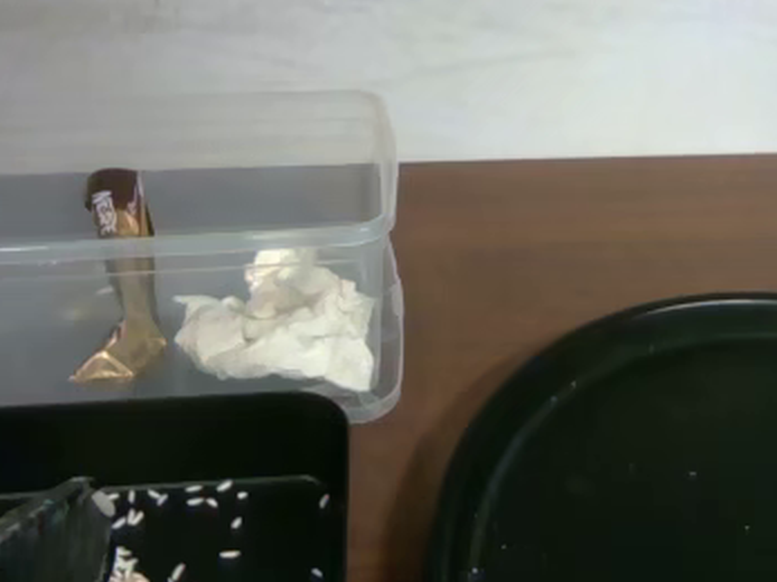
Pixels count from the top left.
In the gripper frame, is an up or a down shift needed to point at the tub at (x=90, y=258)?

Down

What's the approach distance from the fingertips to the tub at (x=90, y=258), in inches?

Approximately 7.2 in

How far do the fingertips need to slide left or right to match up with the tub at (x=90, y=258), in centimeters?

14.6 cm to the left

